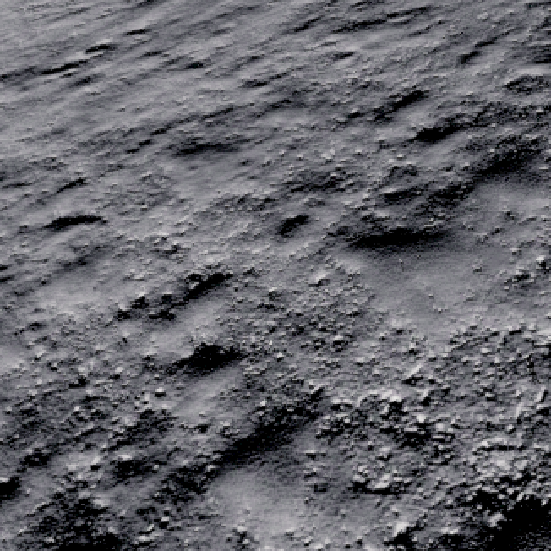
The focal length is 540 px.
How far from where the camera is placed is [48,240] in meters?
8.59

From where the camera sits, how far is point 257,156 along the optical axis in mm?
8206

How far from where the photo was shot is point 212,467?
5.29 metres

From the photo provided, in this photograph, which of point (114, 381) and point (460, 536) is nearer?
point (460, 536)

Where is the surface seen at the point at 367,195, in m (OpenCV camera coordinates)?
(1.21, -1.06, 6.80)

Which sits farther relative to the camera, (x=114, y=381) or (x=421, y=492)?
(x=114, y=381)

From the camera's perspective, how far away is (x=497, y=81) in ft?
24.0

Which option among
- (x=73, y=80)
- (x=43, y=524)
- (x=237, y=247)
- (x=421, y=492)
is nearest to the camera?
(x=421, y=492)

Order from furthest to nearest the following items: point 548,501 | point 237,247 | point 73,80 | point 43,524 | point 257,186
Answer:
point 73,80 → point 257,186 → point 237,247 → point 43,524 → point 548,501

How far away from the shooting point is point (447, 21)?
8926 millimetres

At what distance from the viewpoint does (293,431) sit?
17.1 feet

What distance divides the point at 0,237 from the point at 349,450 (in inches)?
268

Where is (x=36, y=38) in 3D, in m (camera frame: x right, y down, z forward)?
(-7.31, -7.42, 16.64)

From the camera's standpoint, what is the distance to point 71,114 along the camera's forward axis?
1165 centimetres

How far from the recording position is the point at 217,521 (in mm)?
4968

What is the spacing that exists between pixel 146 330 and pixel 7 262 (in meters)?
3.21

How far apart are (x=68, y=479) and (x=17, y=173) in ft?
21.9

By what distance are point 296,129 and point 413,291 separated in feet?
12.5

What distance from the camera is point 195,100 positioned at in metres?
10.1

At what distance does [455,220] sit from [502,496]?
9.63 feet

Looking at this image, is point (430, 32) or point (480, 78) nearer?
point (480, 78)

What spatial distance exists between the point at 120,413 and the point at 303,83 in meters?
6.08

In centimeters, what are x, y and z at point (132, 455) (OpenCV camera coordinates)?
(-132, 166, 567)
